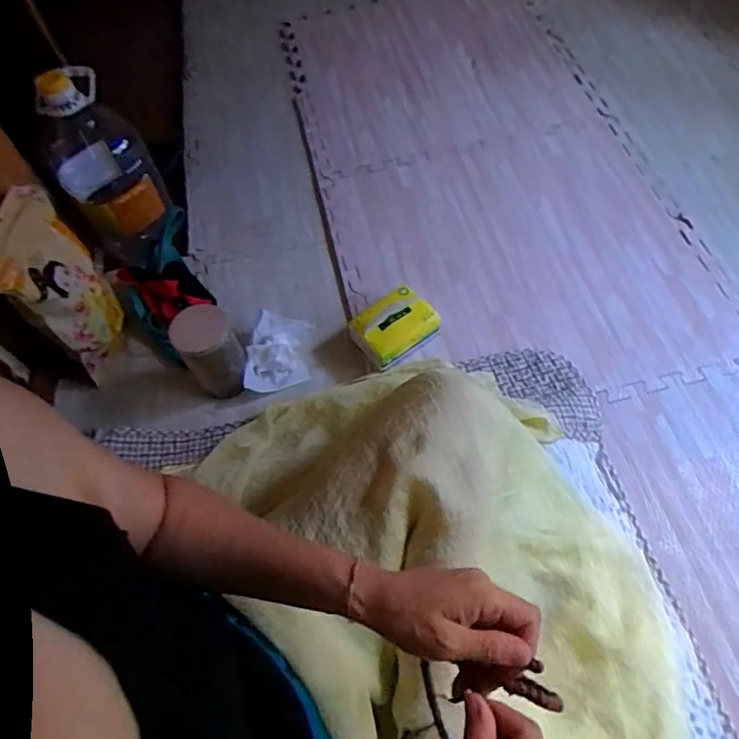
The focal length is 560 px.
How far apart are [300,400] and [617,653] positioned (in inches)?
20.09

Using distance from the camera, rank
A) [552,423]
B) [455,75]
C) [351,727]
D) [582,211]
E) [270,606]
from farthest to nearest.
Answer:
1. [455,75]
2. [582,211]
3. [552,423]
4. [270,606]
5. [351,727]

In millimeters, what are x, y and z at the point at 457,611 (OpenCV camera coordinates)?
(56, 152, 351)

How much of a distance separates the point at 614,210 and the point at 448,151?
1.098 ft

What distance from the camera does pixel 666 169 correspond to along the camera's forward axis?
3.501 ft

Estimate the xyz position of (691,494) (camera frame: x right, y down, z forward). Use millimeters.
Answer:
(435, 169, 753)

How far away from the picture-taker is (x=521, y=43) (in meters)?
1.237

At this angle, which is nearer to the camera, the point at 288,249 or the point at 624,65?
the point at 288,249

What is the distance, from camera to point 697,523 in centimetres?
73.5

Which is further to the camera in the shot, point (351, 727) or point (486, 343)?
point (486, 343)

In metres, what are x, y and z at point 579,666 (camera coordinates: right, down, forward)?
(0.231, 0.326, 0.611)

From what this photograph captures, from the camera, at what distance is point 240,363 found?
0.903m

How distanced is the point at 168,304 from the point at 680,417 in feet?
2.709

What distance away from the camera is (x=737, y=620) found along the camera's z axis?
2.209ft

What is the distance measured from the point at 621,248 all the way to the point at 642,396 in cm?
28.5

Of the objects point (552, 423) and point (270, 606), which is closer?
point (270, 606)

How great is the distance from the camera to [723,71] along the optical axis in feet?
3.963

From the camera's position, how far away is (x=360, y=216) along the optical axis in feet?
3.492

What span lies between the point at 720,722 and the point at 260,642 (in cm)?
52.3

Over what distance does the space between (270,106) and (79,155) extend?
18.93 inches

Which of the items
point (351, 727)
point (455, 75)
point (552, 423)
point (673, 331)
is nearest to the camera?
point (351, 727)

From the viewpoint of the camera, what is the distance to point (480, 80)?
3.952 ft

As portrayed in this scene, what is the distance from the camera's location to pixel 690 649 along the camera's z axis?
0.654 metres
